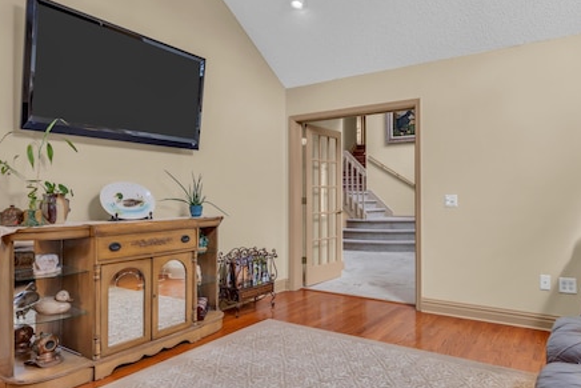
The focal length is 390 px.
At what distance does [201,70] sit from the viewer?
11.4 feet

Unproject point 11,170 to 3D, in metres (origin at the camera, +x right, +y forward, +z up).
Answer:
(-1.65, 2.60, 0.15)

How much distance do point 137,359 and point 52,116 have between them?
1.65 metres

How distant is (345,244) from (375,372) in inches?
204

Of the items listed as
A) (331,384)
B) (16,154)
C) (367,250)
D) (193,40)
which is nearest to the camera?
(331,384)

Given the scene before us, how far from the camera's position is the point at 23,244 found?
8.28 ft

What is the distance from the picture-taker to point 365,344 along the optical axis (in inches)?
110

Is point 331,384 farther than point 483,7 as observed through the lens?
No

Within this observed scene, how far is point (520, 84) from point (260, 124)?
101 inches

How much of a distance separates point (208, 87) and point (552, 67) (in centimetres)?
298

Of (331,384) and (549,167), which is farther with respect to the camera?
(549,167)

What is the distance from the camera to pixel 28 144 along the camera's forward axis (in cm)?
269

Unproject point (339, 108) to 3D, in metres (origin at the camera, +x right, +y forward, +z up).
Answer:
(0.55, 4.14, 0.92)

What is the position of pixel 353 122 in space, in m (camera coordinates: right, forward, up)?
(1.65, 9.70, 1.82)

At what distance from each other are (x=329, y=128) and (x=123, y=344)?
11.3 ft

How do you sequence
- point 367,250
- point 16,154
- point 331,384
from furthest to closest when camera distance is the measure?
point 367,250
point 16,154
point 331,384

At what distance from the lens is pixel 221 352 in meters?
2.78

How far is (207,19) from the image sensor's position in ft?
12.3

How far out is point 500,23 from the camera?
296 centimetres

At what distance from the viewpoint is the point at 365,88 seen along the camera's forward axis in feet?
13.0

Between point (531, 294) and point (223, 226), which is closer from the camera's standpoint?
point (531, 294)

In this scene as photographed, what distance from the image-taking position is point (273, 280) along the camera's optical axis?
407 cm

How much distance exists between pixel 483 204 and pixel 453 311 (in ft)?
3.31
